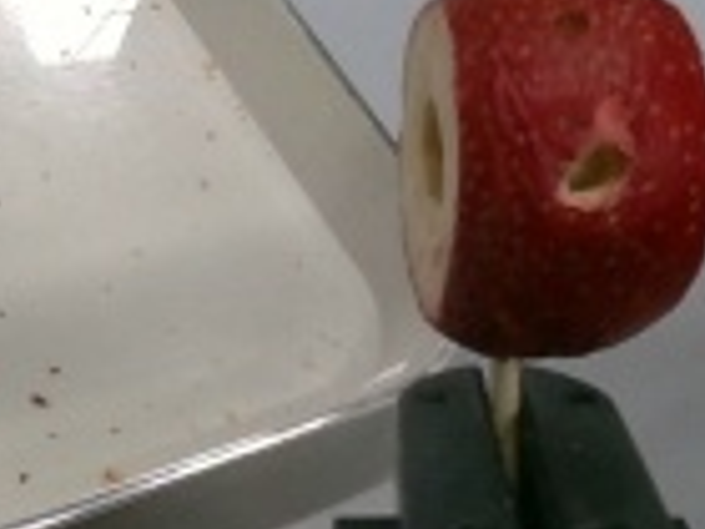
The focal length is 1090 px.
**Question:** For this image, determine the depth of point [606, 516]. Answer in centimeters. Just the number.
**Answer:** 7.6

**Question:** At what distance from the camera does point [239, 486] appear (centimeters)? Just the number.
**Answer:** 15.3

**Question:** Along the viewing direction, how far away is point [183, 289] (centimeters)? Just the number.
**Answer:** 17.0

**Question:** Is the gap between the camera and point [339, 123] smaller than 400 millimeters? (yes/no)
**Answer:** yes

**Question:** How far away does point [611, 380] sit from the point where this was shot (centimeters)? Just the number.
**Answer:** 19.3

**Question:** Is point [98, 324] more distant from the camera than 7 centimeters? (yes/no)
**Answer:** yes

